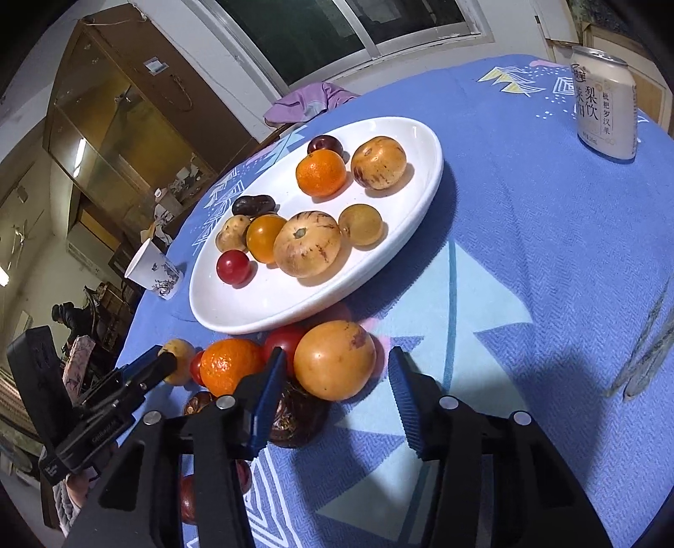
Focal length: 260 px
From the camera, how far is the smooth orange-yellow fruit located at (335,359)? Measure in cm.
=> Estimated at 11.1 centimetres.
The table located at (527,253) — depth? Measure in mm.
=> Close to 116 millimetres.
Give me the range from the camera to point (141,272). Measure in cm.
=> 29.6 centimetres from the camera.
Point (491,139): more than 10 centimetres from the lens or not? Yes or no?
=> Yes.
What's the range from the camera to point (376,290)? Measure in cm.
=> That's 15.6 centimetres.
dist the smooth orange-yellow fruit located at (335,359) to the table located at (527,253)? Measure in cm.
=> ~11.8 centimetres
